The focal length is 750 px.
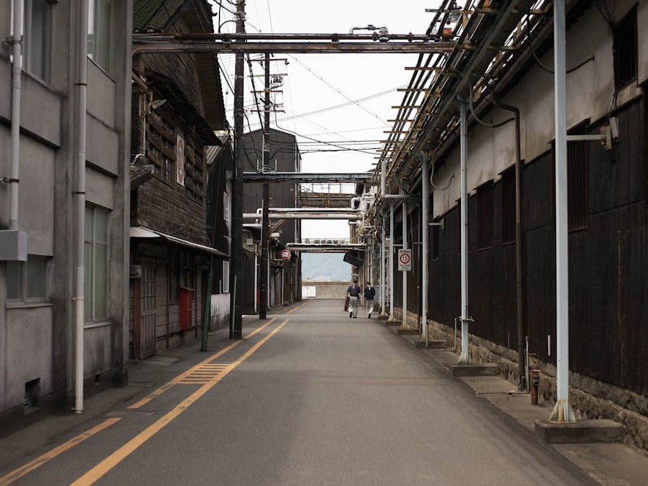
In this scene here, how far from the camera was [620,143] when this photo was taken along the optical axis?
831cm

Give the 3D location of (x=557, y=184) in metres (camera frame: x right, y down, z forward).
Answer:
(2.64, -0.66, 8.50)

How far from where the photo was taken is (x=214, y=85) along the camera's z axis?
2670 cm

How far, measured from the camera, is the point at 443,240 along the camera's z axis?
841 inches

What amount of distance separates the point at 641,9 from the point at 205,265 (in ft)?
67.0

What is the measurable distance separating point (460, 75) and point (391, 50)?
1549 mm

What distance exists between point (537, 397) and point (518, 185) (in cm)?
357

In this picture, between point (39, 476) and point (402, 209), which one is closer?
point (39, 476)

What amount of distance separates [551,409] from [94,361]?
693cm

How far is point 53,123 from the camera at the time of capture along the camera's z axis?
10282mm

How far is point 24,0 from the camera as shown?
963 cm

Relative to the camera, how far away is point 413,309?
1223 inches

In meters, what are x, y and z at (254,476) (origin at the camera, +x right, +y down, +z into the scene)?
(-0.61, 2.04, 6.60)

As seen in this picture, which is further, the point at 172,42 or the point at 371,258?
the point at 371,258

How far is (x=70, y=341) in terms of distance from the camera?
10376 mm

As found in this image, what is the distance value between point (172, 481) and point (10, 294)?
3.95m

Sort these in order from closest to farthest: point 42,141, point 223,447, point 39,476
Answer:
point 39,476
point 223,447
point 42,141

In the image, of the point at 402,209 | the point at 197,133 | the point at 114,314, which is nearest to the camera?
the point at 114,314

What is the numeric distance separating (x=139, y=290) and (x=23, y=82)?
8.08 meters

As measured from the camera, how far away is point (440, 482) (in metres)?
6.45

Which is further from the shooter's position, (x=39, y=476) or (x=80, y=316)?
(x=80, y=316)

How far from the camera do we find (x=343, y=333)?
26.0 metres

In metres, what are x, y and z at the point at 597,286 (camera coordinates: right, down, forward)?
(3.24, 0.51, 8.91)
